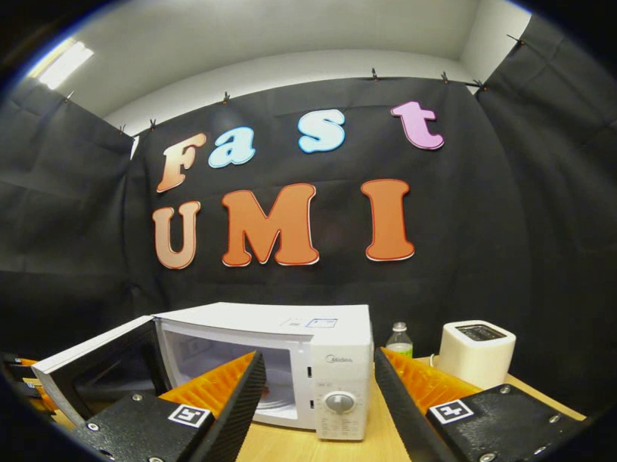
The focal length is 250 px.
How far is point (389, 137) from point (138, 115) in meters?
1.957

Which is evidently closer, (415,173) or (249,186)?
(415,173)

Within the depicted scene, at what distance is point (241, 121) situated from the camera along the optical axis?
0.939m

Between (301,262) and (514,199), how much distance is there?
2.688ft

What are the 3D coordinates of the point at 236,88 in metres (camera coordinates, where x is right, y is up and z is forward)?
(-0.465, 1.039, 1.234)

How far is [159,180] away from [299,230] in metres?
0.752

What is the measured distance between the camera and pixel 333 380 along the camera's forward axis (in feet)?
0.815

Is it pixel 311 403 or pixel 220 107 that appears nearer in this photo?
pixel 311 403

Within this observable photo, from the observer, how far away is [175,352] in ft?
1.293

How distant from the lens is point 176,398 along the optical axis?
0.076 meters

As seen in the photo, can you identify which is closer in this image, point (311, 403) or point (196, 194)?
point (311, 403)

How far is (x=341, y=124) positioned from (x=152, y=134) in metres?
1.073

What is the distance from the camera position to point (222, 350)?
1.815 ft

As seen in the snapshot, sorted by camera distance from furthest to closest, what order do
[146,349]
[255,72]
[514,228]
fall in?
[255,72], [514,228], [146,349]

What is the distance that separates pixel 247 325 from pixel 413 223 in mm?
599

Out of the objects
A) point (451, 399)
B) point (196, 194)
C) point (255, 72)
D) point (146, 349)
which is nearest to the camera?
point (451, 399)

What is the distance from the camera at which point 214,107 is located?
3.305 ft

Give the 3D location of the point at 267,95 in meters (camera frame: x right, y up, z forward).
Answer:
(-0.198, 0.728, 0.957)

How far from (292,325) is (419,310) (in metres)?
0.493

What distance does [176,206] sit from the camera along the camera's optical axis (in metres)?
0.910

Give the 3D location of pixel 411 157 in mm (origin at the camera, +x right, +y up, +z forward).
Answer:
(358, 299, 757)

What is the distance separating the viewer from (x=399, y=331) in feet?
1.461

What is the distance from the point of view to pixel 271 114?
0.918 meters
